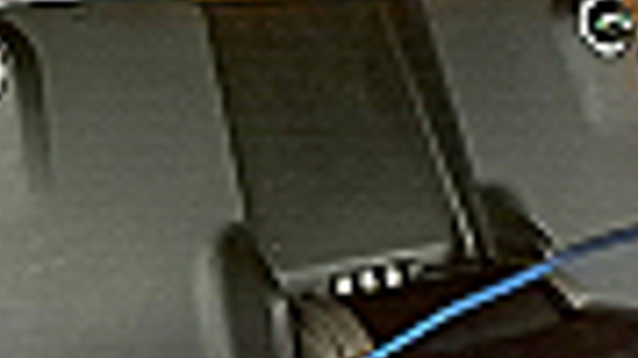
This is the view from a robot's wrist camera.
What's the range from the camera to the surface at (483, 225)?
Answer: From the viewpoint of this photo, the surface at (483, 225) is 517 mm away.
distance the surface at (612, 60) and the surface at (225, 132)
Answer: Straight-line distance, the surface at (612, 60) to the surface at (225, 132): 371 mm.
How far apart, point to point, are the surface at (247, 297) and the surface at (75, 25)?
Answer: The distance of the surface at (247, 297) from the surface at (75, 25) is about 223 mm.
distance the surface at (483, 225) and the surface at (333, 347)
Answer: Measured point to point, the surface at (483, 225) and the surface at (333, 347) are 200 mm apart.
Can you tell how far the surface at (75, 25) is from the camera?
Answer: The surface at (75, 25) appears at a camera distance of 437 mm.
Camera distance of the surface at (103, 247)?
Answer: The estimated depth of the surface at (103, 247) from the camera is 411 mm.
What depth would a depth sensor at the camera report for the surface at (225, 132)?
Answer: Looking through the camera, the surface at (225, 132) is about 455 mm away.
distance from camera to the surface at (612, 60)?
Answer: Along the camera's viewing axis, the surface at (612, 60) is 610 mm out.
